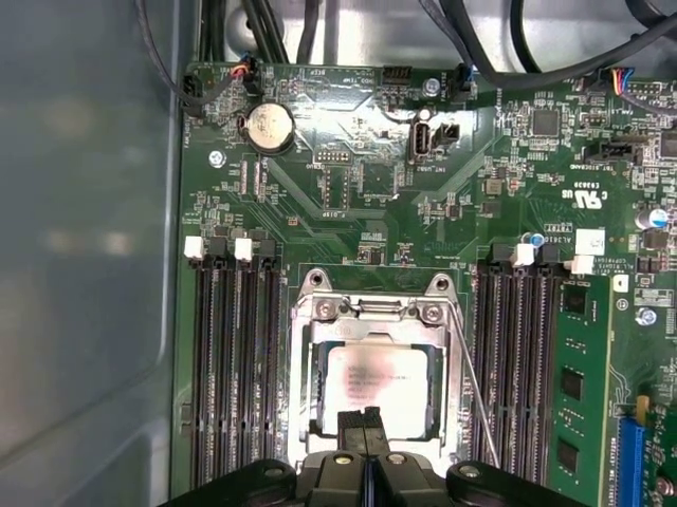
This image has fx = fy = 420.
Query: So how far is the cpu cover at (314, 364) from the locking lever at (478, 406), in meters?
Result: About 0.074m.
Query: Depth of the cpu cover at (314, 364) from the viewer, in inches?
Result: About 7.2in.
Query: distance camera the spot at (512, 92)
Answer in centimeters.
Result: About 18.7cm.
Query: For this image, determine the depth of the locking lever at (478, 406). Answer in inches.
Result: About 7.2in.
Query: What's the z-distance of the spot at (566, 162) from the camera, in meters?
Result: About 0.187m.
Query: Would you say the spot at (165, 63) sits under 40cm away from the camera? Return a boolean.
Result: True
